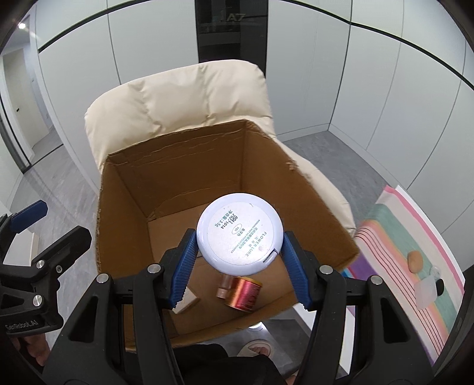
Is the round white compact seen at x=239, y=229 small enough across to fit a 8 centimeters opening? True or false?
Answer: True.
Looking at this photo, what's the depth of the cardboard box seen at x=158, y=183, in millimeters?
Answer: 363
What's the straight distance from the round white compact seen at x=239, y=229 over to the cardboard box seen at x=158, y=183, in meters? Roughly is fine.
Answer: 0.30
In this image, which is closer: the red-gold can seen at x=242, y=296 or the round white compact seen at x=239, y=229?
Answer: round white compact
